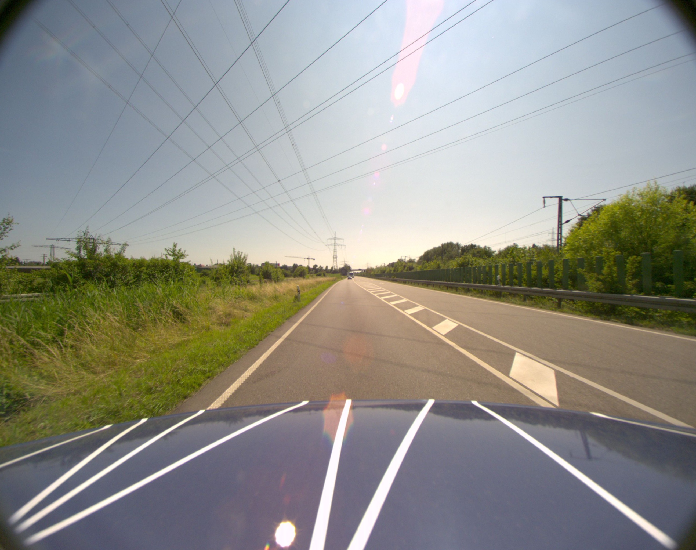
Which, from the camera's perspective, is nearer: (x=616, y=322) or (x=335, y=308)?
(x=616, y=322)

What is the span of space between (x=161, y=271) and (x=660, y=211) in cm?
2656

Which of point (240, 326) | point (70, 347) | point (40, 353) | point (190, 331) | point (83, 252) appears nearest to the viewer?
point (40, 353)

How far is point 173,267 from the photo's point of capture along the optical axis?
732 inches

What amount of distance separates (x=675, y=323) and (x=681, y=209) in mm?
6182

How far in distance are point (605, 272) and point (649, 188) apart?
516cm

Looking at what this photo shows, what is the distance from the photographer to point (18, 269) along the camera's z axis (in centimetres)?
1017

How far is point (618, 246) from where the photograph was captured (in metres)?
10.0

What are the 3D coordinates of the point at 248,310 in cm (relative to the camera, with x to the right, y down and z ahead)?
(-460, 150, 1116)

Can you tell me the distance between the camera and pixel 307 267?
7199 cm

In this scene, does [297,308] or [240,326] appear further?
[297,308]

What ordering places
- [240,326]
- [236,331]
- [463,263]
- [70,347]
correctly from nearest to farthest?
[70,347] < [236,331] < [240,326] < [463,263]

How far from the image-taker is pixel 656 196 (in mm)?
9158

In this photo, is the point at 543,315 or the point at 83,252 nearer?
the point at 543,315

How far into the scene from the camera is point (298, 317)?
995 cm

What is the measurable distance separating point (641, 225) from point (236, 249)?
34.5 metres

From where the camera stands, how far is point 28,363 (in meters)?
4.26

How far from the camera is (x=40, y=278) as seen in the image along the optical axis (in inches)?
449

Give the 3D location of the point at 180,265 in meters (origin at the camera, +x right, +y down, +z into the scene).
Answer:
(-13.30, -0.97, 19.25)

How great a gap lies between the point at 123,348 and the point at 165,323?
2369mm

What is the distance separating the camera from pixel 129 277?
1512 cm

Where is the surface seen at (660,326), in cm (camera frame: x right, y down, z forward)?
(812, 127, 639)

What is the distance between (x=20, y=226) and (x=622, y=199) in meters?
25.1
